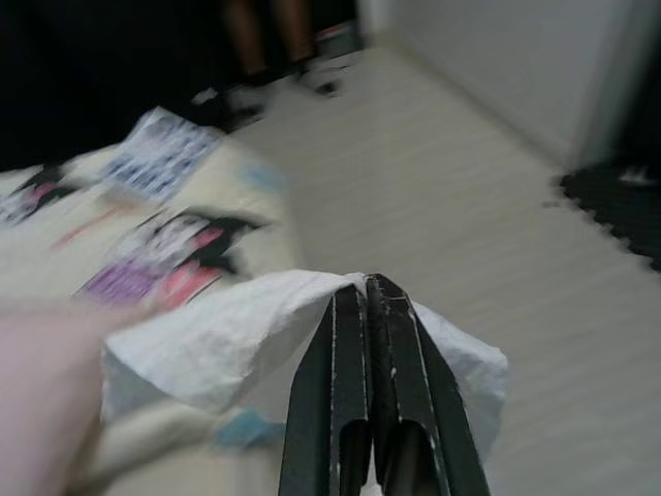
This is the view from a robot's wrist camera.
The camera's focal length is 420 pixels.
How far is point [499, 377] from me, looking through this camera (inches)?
4.4 inches
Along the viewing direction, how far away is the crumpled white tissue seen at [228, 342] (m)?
0.106 meters
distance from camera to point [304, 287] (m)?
0.106 meters
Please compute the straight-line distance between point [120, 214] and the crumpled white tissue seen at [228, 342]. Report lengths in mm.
643 millimeters
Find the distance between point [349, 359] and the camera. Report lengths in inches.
3.0 inches
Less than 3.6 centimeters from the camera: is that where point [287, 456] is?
Nope
